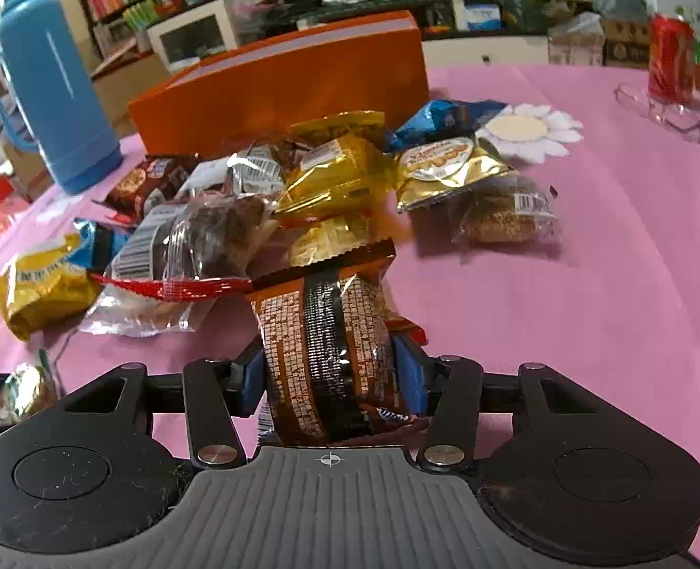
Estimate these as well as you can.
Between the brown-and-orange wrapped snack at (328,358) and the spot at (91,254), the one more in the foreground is the brown-and-orange wrapped snack at (328,358).
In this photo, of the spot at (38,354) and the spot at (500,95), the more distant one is the spot at (500,95).
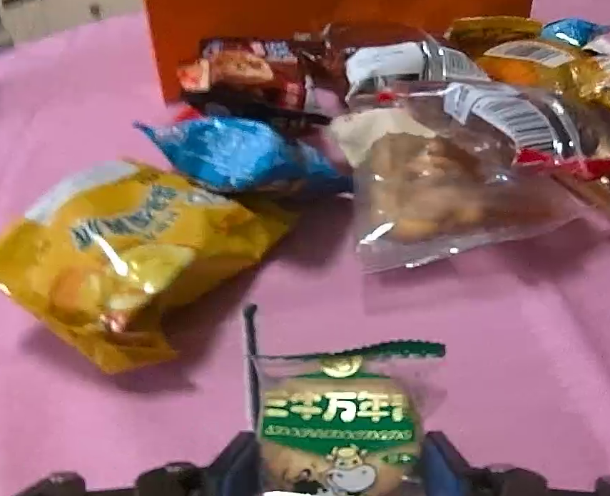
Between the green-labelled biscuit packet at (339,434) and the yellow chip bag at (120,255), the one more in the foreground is the green-labelled biscuit packet.
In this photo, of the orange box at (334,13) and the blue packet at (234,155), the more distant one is the orange box.
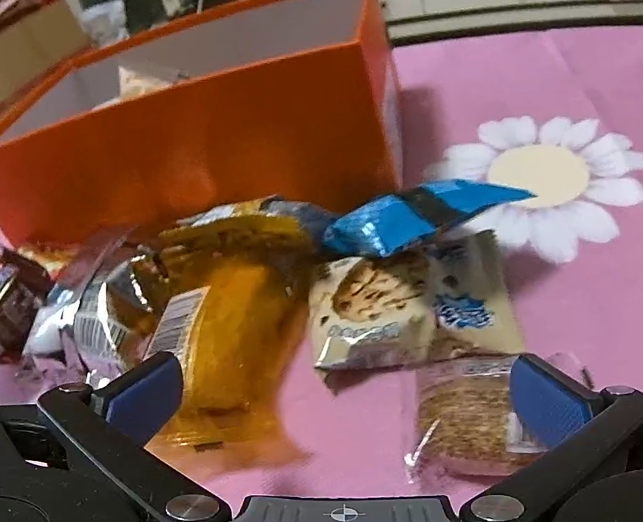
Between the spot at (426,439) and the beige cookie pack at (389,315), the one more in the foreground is the spot at (426,439).
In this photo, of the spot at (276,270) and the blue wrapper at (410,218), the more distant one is the spot at (276,270).
